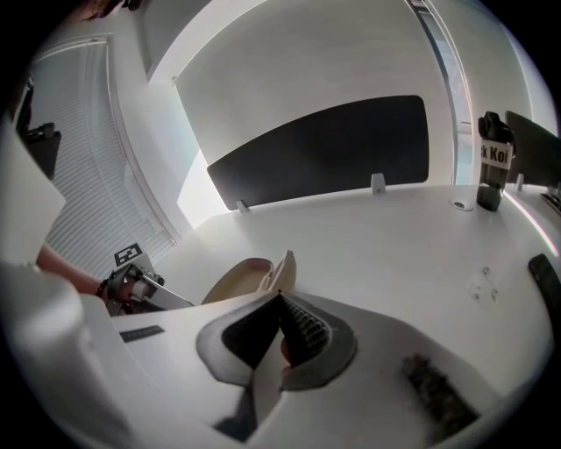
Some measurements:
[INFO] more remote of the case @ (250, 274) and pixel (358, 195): Pixel (358, 195).
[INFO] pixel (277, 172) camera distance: 42 cm.
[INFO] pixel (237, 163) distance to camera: 46 cm.
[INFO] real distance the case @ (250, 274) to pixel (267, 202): 34 cm.
